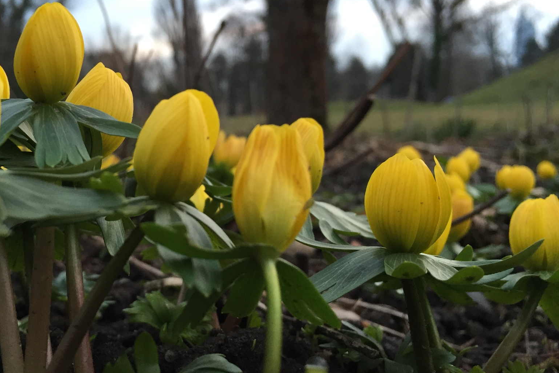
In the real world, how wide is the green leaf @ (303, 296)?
0.7 centimeters

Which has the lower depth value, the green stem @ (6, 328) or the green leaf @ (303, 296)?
the green leaf

